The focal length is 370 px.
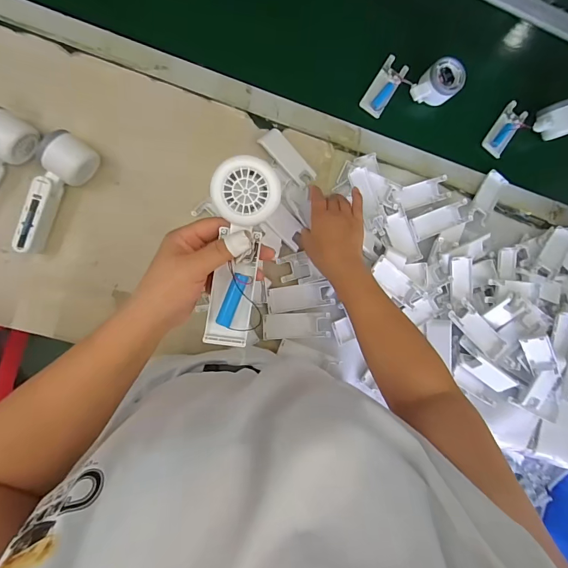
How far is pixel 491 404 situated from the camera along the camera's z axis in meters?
0.61

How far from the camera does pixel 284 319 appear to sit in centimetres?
56.9

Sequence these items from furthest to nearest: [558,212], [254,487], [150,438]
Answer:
[558,212]
[150,438]
[254,487]

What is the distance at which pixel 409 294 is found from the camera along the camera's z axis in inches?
22.51

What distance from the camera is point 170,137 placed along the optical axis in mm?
549

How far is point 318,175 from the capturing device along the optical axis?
0.57m

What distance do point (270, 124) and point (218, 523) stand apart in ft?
1.71

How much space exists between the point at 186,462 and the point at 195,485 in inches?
0.73

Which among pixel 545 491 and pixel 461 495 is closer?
pixel 461 495

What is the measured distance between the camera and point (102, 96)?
1.727 ft

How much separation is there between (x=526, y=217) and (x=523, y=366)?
267mm

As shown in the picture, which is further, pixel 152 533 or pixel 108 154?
pixel 108 154

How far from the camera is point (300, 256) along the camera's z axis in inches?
22.07

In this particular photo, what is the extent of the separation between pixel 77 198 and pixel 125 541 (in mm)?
469

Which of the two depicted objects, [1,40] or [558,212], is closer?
[1,40]

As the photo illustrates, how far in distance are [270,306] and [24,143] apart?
0.40 m

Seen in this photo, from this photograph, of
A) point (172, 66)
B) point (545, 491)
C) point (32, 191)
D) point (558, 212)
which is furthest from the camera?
point (545, 491)

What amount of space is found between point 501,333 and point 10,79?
820 mm

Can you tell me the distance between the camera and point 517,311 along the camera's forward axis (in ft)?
1.84

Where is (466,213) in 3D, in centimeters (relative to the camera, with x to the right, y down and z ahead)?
(30.2, -11.7, 58.3)

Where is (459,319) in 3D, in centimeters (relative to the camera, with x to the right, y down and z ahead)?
(27.9, 5.6, 57.1)

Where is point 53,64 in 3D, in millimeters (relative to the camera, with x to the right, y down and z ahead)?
(-324, -310, 513)

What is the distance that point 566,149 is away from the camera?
3.408ft
